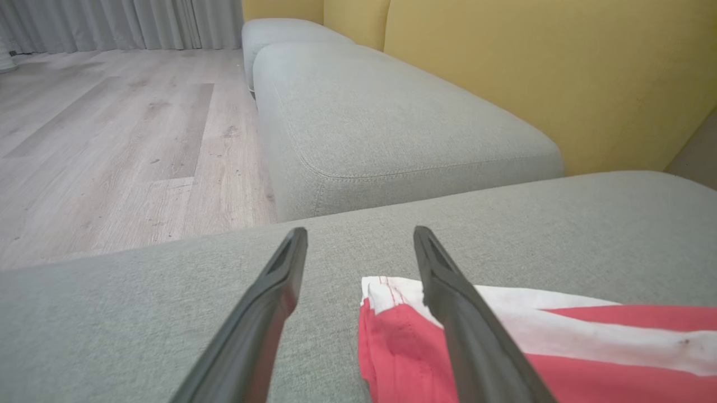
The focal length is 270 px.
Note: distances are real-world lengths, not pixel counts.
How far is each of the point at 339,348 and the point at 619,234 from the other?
0.292 metres

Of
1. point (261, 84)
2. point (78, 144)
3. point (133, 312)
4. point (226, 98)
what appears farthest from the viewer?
point (226, 98)

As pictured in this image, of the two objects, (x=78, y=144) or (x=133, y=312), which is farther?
(x=78, y=144)

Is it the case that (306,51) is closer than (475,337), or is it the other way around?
(475,337)

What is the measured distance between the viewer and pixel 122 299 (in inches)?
6.98

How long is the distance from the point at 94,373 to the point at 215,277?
0.080 metres

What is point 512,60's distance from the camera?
686 millimetres

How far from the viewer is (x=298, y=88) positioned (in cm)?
64.6

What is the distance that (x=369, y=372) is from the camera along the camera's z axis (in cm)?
14.2

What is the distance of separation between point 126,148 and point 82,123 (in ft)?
1.347

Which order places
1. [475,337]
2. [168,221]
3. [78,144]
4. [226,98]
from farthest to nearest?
[226,98]
[78,144]
[168,221]
[475,337]

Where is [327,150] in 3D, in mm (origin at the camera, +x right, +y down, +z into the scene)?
(-50, -101, 432)

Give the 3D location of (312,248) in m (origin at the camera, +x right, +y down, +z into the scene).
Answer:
(-0.038, 0.028, 0.227)

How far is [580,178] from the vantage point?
0.395 m

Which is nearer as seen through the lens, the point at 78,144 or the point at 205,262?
the point at 205,262

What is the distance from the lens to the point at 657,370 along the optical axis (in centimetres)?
13.5

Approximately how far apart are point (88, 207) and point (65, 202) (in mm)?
97

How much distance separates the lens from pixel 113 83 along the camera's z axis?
1.675 metres

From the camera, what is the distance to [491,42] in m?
0.740

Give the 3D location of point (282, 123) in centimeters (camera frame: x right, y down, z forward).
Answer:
(-15.5, -18.4, 55.0)

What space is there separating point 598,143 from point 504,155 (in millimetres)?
244

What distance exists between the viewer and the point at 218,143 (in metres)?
1.148

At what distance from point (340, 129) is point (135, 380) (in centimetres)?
41.2
